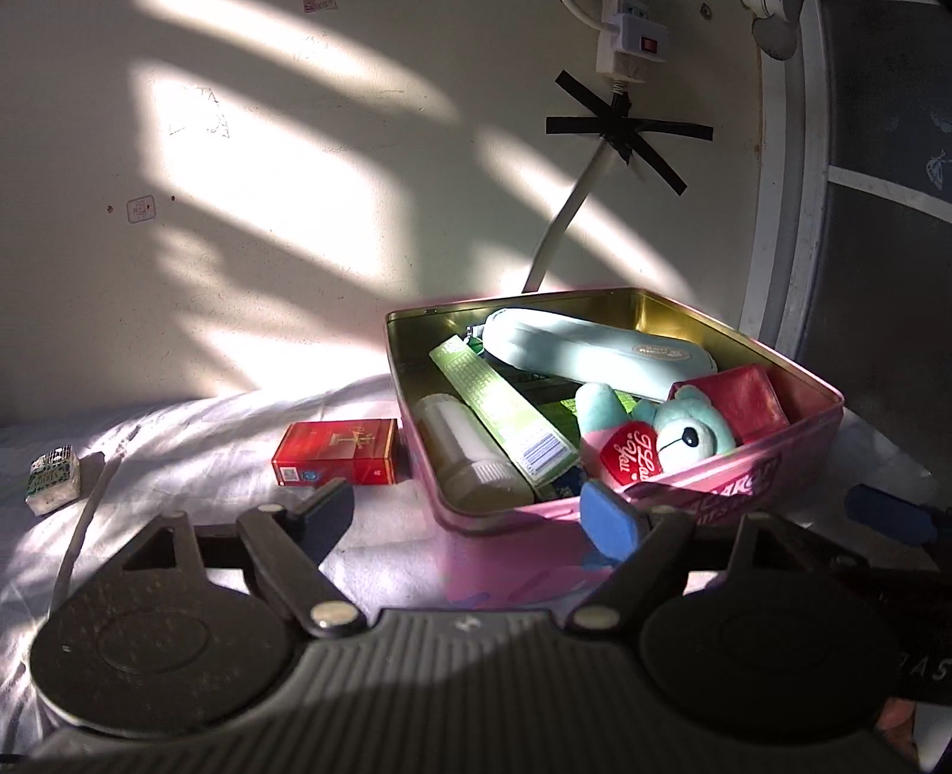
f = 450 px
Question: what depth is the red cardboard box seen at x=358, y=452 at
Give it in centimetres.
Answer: Roughly 30.6 centimeters from the viewpoint.

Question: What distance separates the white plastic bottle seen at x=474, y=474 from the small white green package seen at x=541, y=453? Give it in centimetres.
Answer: 4.2 centimeters

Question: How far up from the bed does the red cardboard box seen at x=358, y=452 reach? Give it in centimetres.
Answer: It stands 2.4 centimeters high.

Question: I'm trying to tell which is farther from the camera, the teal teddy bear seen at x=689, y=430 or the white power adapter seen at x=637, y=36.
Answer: I'd go with the white power adapter.

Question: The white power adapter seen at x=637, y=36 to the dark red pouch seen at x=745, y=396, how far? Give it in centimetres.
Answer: roughly 35.0 centimeters

